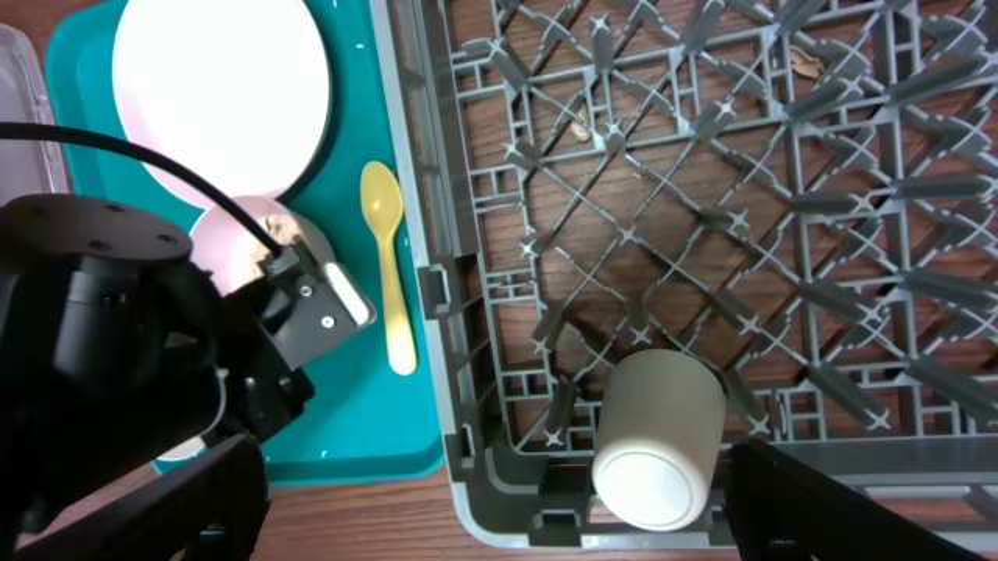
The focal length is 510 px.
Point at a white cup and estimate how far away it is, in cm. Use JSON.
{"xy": [660, 430], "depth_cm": 25.2}
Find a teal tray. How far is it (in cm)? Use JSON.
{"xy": [362, 437], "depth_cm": 41.4}
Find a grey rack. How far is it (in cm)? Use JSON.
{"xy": [898, 208], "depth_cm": 29.2}
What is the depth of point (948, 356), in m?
0.299
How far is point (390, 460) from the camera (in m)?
0.407
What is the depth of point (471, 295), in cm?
34.5
